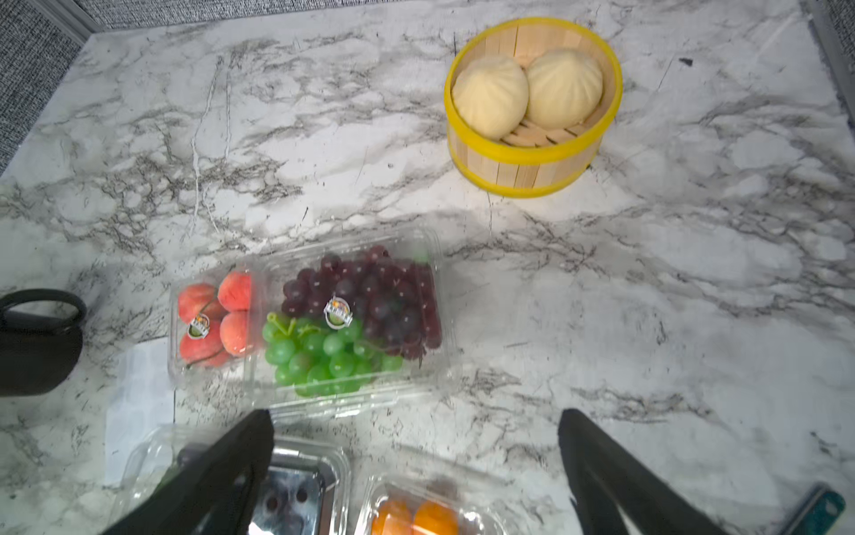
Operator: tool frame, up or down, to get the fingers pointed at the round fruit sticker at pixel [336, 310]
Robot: down
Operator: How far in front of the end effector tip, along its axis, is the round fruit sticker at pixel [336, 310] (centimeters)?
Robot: 12.9 cm
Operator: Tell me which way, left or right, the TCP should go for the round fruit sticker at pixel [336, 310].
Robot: left
